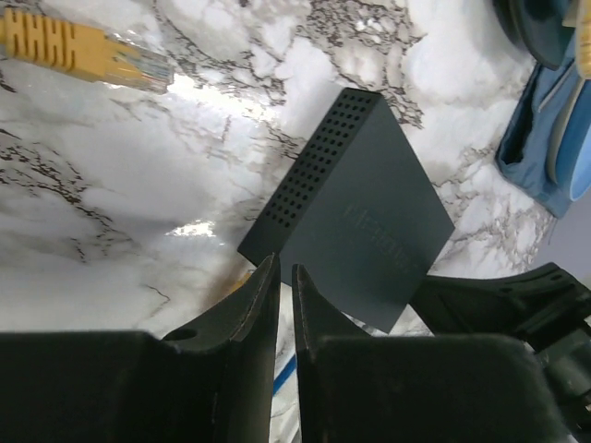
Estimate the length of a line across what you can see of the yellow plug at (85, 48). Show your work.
Actual span: about 1.5 cm
Edge pixels: (77, 77), (92, 27)
Span in pixels = sqrt((92 - 77)^2 + (77 - 27)^2) = 52 px
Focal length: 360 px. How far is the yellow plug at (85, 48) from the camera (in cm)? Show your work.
Depth = focal length * actual span / span in pixels = 360 * 1.5 / 52 = 10.4 cm
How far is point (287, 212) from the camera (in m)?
0.173
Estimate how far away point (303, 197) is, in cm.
17.1
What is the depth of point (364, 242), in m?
0.204
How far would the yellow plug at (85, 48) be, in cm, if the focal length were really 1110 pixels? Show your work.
Depth = focal length * actual span / span in pixels = 1110 * 1.5 / 52 = 32.0 cm
